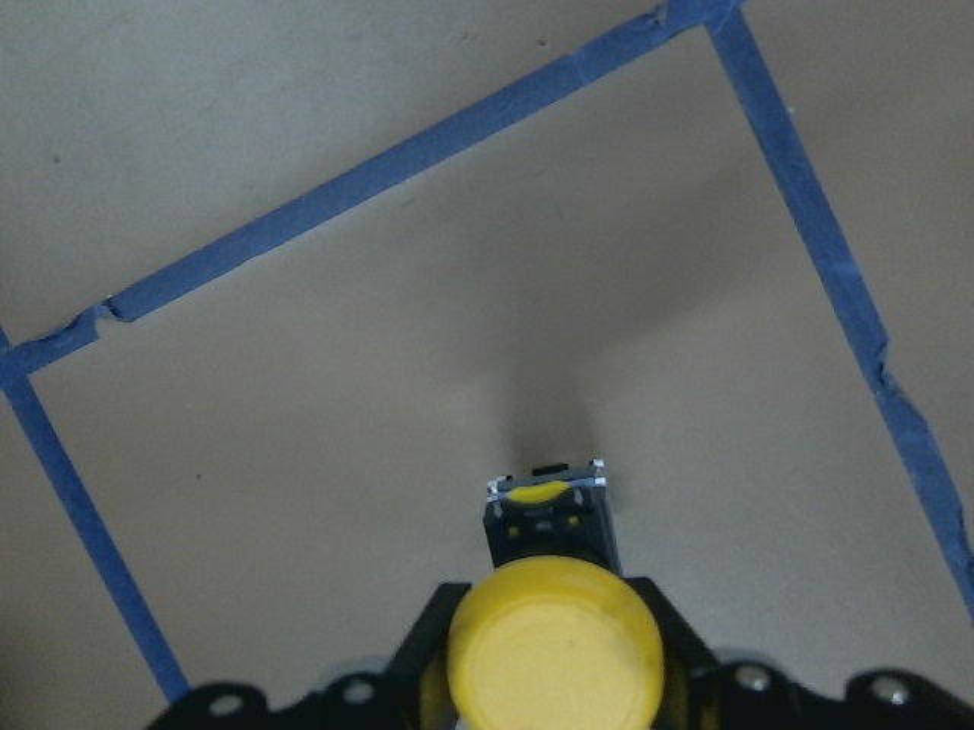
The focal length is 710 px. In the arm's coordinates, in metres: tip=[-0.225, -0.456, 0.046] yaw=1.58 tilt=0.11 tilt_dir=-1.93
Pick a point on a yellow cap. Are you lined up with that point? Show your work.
Yellow cap: pixel (562, 653)
Spot straight below the gripper: (542, 621)
Error right in the picture ≈ 0.005 m
Error up in the picture ≈ 0.005 m, after correcting for the viewing angle (in raw pixels, the point is below the landing spot)
Picture right, in the arm's axes = (cos(yaw), sin(yaw)) = (cos(1.58), sin(1.58)) = (-0.009, 1.000)
Picture up, in the arm's axes = (-sin(yaw), cos(yaw)) = (-1.000, -0.009)
Move = error right × picture right + error up × picture up = 0.005 × (-0.009, 1.000) + 0.005 × (-1.000, -0.009) = (-0.005, 0.005) m
Goal = tip + move = (-0.225, -0.456) + (-0.005, 0.005) = (-0.230, -0.451) m
Length of the move = √((-0.005)² + 0.005²) = 0.007 m
Lined up (within 0.02 m)? 0.007 < 0.02, so yes
